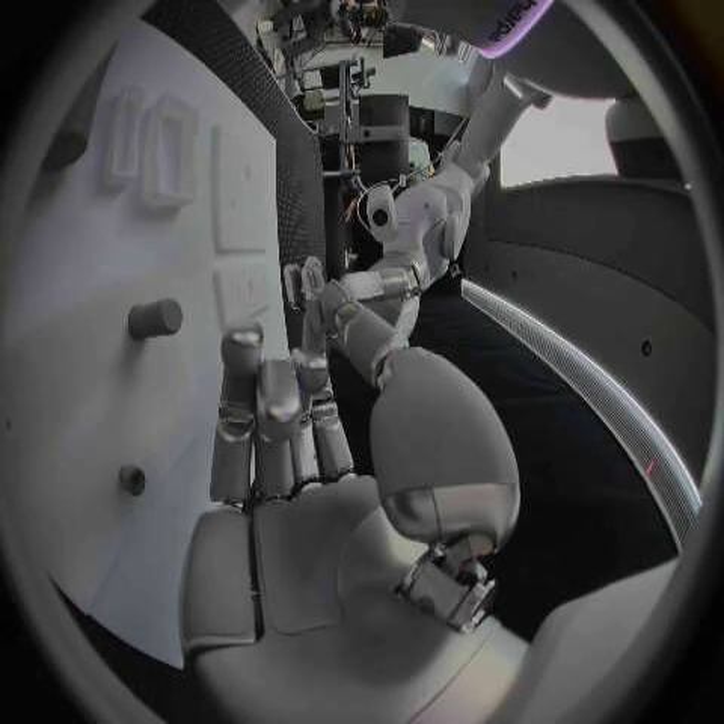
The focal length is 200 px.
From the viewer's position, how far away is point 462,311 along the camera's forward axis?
2.325m

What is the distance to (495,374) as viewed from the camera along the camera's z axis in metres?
1.331

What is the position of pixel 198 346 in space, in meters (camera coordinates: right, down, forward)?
(-0.138, -0.011, 0.146)

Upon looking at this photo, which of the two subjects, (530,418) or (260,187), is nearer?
(260,187)

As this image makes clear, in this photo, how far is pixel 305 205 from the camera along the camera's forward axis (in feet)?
1.450

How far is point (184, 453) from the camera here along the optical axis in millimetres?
126

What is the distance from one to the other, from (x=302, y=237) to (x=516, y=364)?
172.5 centimetres

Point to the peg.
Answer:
(156, 317)

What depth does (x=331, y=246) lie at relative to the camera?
57.12 inches

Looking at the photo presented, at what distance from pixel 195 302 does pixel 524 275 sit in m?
2.235

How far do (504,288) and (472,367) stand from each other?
0.995 metres

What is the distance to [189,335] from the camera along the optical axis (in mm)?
133

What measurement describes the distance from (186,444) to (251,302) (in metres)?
0.156

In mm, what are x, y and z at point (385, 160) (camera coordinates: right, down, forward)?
(177, -984, 1000)

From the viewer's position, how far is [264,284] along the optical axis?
269 millimetres

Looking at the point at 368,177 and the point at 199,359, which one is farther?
the point at 368,177

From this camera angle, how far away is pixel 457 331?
77.18 inches

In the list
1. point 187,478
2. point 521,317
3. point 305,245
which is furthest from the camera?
point 521,317
